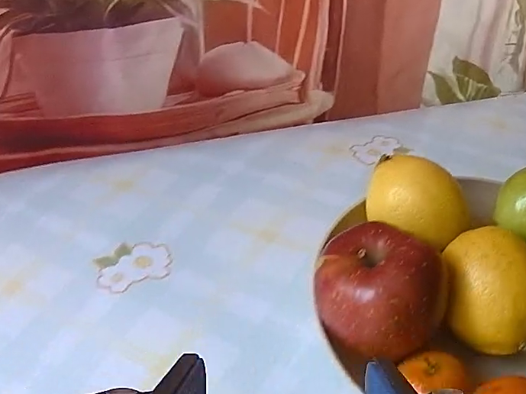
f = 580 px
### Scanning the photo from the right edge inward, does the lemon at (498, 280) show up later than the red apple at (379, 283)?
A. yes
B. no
B

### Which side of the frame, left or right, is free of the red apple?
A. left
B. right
A

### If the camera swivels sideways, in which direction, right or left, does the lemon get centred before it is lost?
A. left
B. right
B

